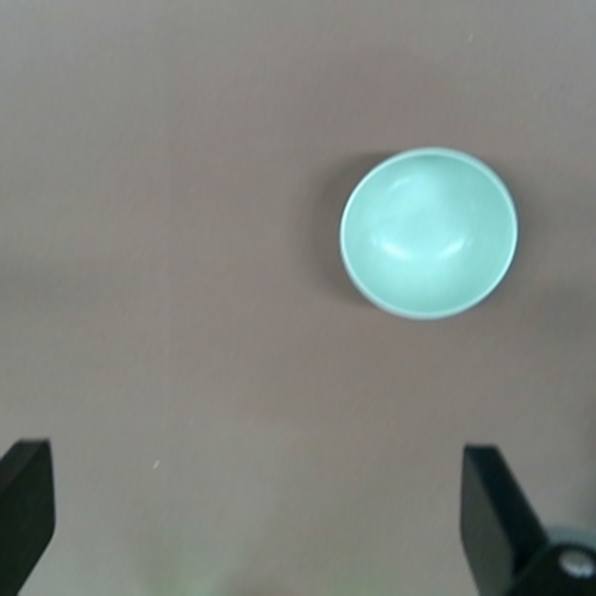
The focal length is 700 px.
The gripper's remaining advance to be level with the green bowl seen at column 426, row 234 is 416 mm.
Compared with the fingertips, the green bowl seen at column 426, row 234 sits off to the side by 112 mm to the right.
